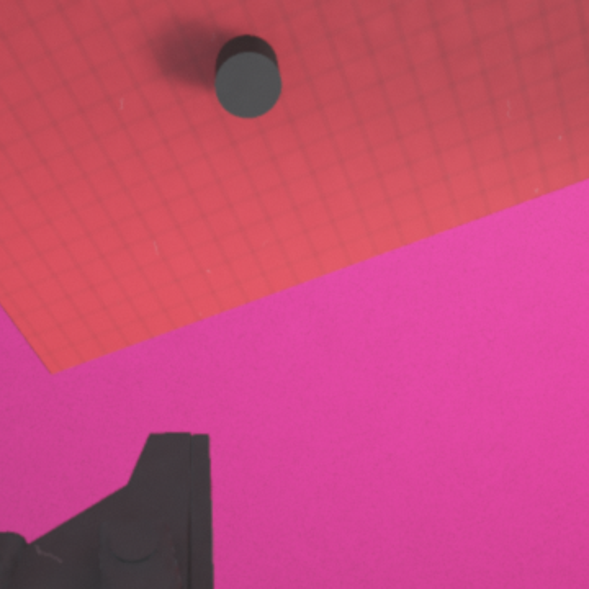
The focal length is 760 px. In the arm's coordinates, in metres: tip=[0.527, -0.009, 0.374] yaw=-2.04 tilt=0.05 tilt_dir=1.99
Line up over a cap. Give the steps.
Cap: pixel (247, 77)
Going straight down, the gripper lands: above the picture
Gap right in the picture ~ -0.016 m
Gap up in the picture ~ -0.035 m
Picture right, in the arm's axes = (cos(yaw), sin(yaw)) = (cos(-2.04), sin(-2.04)) = (-0.452, -0.892)
Picture up, in the arm's axes = (-sin(yaw), cos(yaw)) = (0.892, -0.452)
Move = gap right * picture right + gap up * picture up = -0.016 * (-0.452, -0.892) + (-0.035) * (0.892, -0.452) = (-0.024, 0.030) m
Goal = tip + move = (0.527, -0.009) + (-0.024, 0.030) = (0.503, 0.021) m
Distance to move = sqrt((-0.024)**2 + 0.030**2) = 0.038 m
Lined up before moving (within 0.02 m)? 0.038 >= 0.02, so no
